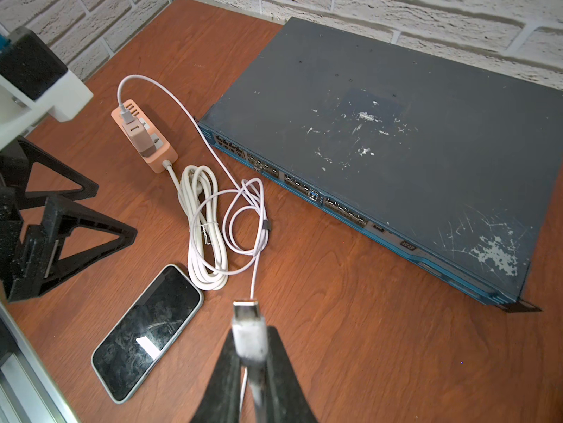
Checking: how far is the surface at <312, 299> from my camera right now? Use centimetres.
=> 31.1 centimetres.
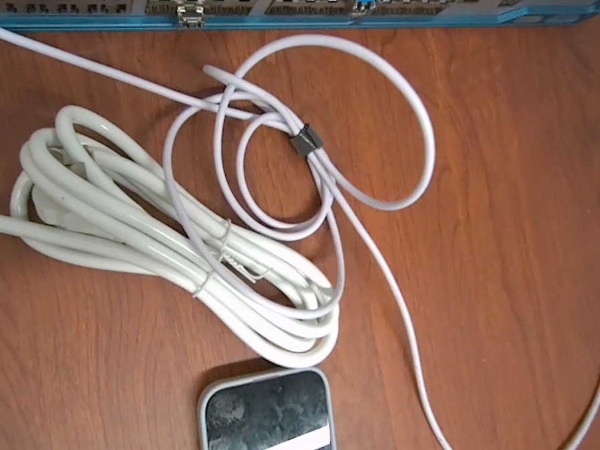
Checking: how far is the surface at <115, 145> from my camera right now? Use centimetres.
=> 22.4 centimetres.
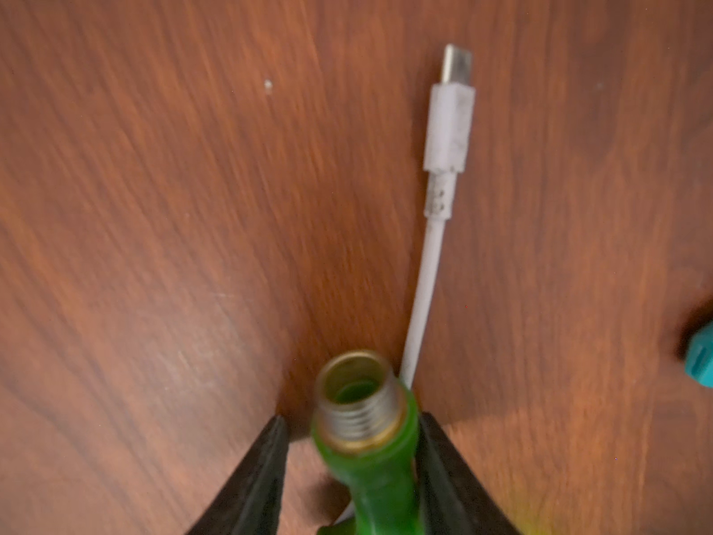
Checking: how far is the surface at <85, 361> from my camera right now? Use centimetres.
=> 8.7 centimetres.
